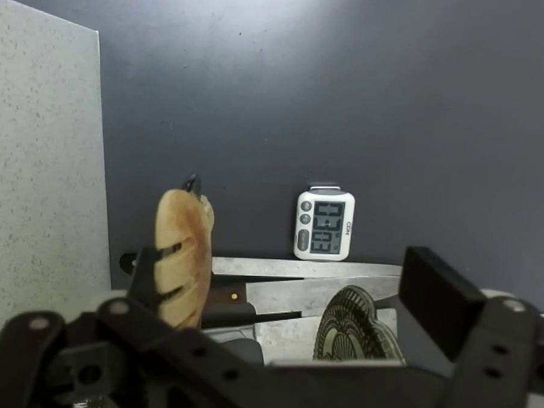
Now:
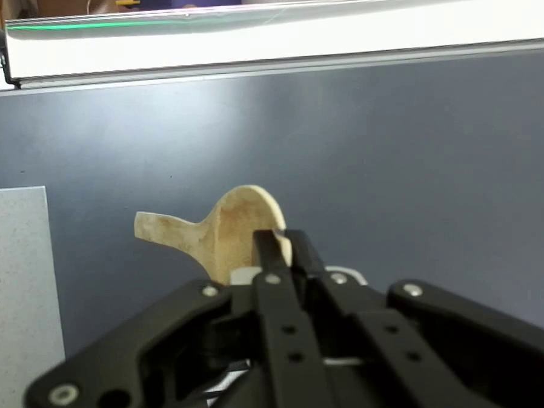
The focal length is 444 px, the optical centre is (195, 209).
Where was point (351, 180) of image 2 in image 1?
[458, 62]
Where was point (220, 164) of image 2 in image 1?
[301, 26]
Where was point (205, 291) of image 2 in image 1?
on the gripper
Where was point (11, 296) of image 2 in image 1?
[51, 137]
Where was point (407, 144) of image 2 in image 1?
[542, 23]
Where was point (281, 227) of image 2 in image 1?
moved
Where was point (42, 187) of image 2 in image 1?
[95, 31]
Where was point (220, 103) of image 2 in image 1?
out of view
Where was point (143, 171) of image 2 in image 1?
[209, 24]
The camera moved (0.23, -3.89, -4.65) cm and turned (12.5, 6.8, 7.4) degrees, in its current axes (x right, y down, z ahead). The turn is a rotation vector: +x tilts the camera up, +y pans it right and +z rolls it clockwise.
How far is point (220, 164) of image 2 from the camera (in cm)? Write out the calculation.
In image 1: (301, 26)
Lens distortion: small
Without the rotation = (301, 26) rotated by (-12.5, -6.8, -7.4) degrees = (225, 126)
Shift in y = 126 − 164 = -38 px
Pixels from centre = 126 − 209 = -83 px
Depth = (focal length × move down − pixels from centre × move ahead) / shift = (444 × (-3.89) − (-83) × (-4.65)) / (-38) = (-1727.16 − 385.95) / (-38) = -2113.11 / (-38) = 55.6 cm
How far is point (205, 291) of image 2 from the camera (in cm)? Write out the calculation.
In image 1: it moves with the camera, so can't triangulate
Depth ≈ 11.9 cm
